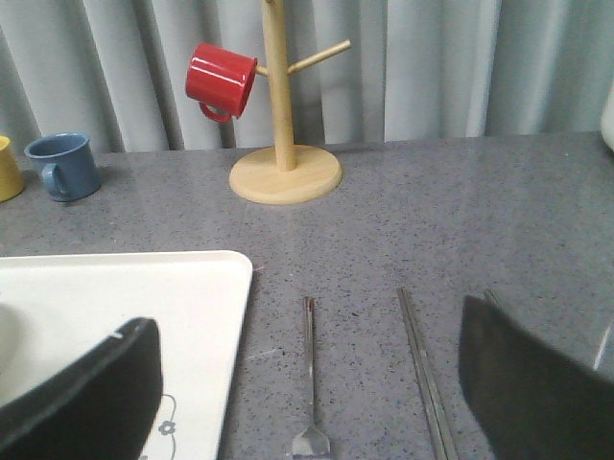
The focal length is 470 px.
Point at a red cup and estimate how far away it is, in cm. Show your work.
Pixel: (221, 74)
Edges: (187, 74), (249, 94)
Span in the image = √((249 − 187)² + (94 − 74)²) = 65 px
Actual span ≈ 7.1 cm
Distance = focal length × actual span / span in the image = 470 × 7.1 / 65 = 51.3 cm
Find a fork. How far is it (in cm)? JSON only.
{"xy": [310, 445], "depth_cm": 31.4}
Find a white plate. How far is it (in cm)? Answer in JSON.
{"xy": [62, 302], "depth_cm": 44.1}
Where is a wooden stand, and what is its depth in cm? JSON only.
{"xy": [286, 172], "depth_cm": 61.3}
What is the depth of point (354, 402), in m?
0.339
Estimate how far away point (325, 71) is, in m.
0.657
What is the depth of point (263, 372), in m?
0.366
